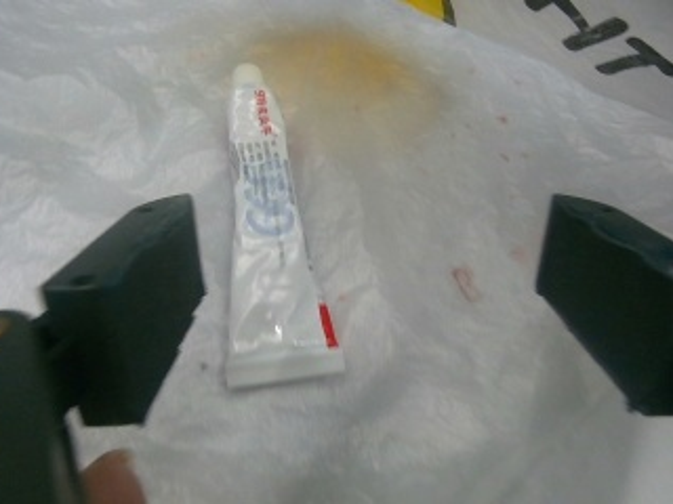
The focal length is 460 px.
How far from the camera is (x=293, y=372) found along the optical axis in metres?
0.134

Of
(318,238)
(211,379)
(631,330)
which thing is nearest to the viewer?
(631,330)

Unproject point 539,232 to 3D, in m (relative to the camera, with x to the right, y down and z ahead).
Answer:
(0.082, -0.008, 0.182)

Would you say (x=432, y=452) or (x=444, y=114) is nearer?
(x=432, y=452)

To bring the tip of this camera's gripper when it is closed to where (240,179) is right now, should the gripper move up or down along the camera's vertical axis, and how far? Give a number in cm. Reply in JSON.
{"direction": "up", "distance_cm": 2.1}

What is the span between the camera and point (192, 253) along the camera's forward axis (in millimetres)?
99

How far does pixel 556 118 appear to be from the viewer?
0.226 meters

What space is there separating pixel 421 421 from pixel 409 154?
11.2 cm

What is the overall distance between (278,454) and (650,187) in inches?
7.83

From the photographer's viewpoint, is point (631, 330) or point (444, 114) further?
point (444, 114)

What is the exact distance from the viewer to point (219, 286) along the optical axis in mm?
149

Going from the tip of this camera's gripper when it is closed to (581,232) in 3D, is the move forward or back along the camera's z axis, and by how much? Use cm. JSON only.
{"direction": "back", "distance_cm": 2.0}

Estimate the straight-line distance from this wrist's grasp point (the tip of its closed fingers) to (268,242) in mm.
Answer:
52

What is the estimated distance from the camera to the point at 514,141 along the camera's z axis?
0.212 meters

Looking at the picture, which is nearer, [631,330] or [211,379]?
[631,330]

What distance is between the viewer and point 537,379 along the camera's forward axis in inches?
5.72

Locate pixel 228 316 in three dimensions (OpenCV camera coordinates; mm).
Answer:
(-34, 20, 144)

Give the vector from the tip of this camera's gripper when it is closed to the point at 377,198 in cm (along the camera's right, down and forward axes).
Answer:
(0.9, -1.7, 7.2)

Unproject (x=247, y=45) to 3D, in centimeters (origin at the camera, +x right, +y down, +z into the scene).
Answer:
(-4.3, -10.1, 22.2)

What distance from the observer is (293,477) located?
0.395 ft

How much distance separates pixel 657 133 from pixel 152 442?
265mm

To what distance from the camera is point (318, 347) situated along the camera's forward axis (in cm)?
13.8

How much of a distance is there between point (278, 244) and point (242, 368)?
0.041 metres

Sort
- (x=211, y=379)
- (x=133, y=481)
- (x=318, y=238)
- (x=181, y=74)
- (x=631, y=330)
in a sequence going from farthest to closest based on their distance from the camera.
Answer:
1. (x=181, y=74)
2. (x=318, y=238)
3. (x=211, y=379)
4. (x=133, y=481)
5. (x=631, y=330)

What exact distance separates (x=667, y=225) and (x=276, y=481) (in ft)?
0.619

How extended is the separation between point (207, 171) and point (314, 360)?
0.280ft

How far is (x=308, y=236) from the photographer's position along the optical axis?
163 mm
